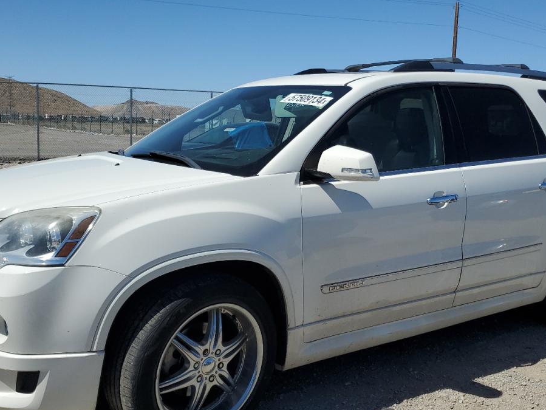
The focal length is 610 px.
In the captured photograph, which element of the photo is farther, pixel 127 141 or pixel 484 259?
pixel 127 141

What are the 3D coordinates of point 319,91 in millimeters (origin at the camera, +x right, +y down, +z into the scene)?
(275, -678, 3633)

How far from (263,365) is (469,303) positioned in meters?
1.59

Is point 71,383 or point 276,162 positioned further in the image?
point 276,162

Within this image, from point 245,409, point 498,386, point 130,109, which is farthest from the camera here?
point 130,109

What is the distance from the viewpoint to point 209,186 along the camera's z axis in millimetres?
2888

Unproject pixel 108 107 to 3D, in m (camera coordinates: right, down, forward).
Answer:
(-5.14, -3.03, 18.97)

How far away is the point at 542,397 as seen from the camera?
11.9 feet

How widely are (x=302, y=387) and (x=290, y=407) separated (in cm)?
28

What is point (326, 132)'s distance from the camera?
330 cm

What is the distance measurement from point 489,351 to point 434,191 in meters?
1.47

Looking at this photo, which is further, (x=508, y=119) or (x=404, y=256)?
(x=508, y=119)

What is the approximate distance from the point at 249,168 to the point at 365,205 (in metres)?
0.66

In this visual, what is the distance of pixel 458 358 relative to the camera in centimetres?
416

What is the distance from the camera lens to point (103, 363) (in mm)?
2625

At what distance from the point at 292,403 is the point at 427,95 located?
6.73 ft

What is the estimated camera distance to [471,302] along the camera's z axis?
3.94m

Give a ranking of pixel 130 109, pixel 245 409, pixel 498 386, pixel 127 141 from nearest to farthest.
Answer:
pixel 245 409 → pixel 498 386 → pixel 130 109 → pixel 127 141

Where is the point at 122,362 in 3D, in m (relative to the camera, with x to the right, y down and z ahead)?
(-0.65, 0.68, 2.62)

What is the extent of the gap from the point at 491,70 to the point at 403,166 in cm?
144

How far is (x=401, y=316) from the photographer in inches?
141

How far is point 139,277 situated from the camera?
2.59 metres

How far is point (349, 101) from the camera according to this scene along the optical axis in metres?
3.44
